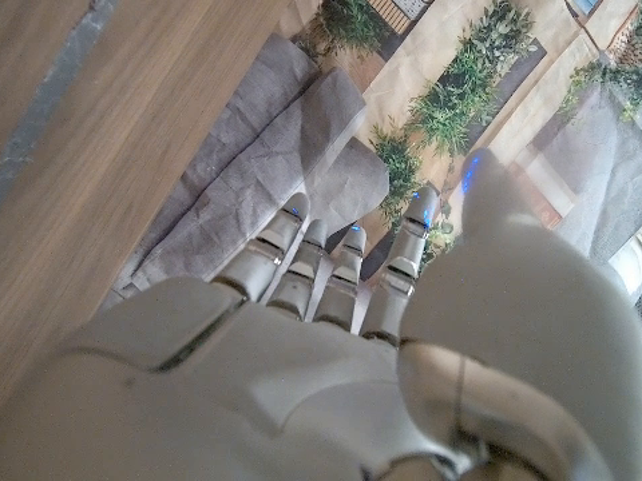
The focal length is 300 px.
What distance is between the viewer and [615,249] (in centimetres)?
50.9

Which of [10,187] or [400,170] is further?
[400,170]

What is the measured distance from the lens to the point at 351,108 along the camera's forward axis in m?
0.452

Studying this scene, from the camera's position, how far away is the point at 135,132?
0.305m

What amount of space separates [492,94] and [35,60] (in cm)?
54.6

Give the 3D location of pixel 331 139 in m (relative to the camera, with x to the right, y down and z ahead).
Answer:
(0.018, -0.145, 0.468)

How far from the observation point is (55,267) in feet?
1.040

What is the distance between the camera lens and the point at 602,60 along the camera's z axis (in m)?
0.468

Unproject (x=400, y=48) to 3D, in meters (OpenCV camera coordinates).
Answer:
(0.122, -0.268, 0.448)

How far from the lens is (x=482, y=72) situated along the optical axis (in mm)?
469

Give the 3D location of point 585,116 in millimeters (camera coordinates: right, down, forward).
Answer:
(459, -199, 473)

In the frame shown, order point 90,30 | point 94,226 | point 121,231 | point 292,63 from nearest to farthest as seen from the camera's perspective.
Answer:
point 90,30, point 94,226, point 121,231, point 292,63

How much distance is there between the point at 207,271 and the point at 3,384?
230mm

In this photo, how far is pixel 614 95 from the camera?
0.472 metres

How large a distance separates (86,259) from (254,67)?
318mm

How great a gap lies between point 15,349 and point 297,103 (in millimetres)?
429

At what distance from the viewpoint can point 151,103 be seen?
0.299m

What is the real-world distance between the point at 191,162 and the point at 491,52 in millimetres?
500

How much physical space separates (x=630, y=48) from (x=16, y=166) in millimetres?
822

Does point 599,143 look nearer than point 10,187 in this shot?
No

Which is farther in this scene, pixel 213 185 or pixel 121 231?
pixel 213 185

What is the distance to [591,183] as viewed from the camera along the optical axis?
0.493 meters

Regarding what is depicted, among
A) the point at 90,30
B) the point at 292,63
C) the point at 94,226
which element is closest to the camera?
the point at 90,30
